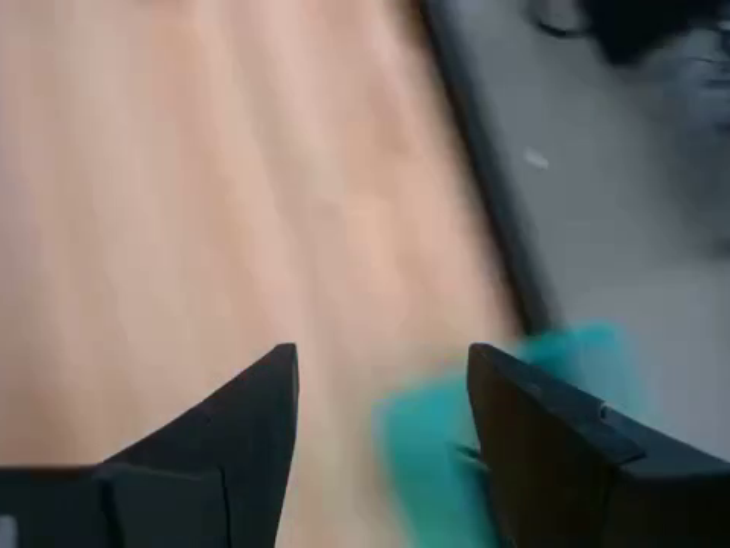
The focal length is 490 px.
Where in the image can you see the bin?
[470,434]

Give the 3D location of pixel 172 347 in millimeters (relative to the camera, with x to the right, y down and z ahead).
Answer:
(-86, 33, 217)

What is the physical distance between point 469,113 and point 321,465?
249mm

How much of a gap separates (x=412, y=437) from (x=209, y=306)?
119 millimetres

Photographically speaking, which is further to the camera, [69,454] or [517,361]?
[69,454]

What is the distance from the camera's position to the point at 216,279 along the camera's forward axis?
0.233m

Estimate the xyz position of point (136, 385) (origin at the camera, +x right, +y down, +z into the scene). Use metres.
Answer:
(-0.097, 0.047, 0.205)

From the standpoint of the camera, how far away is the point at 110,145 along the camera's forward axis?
220 millimetres

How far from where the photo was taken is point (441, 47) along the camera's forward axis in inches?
13.79

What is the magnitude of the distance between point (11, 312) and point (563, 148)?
412 mm

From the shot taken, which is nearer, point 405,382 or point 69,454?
point 69,454

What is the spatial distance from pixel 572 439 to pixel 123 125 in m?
0.230

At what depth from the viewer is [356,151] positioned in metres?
0.293

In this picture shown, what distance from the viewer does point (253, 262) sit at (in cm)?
24.5

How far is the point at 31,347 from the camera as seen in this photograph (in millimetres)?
189

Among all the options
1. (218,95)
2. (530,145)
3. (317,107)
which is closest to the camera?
(218,95)

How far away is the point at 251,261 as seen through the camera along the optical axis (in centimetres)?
24.5

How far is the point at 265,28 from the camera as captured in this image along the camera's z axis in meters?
0.277
